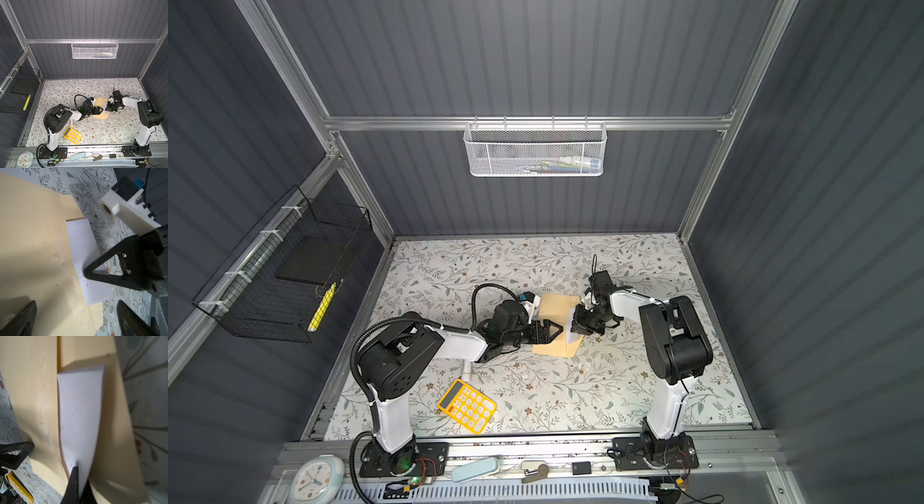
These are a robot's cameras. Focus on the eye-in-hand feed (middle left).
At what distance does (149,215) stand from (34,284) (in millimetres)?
171

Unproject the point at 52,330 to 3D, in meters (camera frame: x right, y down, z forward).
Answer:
(-0.036, 0.082, 0.102)

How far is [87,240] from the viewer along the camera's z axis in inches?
6.62

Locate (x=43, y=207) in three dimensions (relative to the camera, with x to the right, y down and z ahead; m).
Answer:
(-0.057, -0.059, 0.129)

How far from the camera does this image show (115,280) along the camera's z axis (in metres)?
0.138

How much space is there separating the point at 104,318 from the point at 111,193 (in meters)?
0.194

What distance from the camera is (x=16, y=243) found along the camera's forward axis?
93mm

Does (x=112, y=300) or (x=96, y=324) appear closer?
(x=96, y=324)

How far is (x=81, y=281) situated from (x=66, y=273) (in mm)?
31

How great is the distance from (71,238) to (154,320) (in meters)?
0.450

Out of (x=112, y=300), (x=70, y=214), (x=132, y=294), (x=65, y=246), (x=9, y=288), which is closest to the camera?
(x=9, y=288)

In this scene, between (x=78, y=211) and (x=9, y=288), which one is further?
(x=78, y=211)

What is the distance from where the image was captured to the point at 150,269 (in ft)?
0.392

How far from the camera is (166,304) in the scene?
21.67 inches

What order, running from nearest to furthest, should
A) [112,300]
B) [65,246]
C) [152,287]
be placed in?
[152,287] < [65,246] < [112,300]

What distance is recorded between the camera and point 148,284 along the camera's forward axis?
11.6 centimetres

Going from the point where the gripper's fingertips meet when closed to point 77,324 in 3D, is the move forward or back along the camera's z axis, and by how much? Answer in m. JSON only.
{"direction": "forward", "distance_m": 0.035}

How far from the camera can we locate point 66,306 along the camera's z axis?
122mm

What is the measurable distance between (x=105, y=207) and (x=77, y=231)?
0.188ft

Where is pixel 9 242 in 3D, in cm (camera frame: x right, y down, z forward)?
(-7.6, -0.9, 9.0)

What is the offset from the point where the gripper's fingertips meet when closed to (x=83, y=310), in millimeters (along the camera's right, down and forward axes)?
(7, 31, 48)

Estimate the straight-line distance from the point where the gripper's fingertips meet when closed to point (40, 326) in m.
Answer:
0.042

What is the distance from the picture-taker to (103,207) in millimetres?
155

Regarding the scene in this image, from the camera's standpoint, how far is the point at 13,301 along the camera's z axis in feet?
0.270

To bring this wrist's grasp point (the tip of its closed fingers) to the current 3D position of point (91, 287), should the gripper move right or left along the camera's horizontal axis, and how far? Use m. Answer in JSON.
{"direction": "right", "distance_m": 0.021}

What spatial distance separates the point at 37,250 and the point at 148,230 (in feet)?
0.460

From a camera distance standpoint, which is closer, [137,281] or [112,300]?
[137,281]
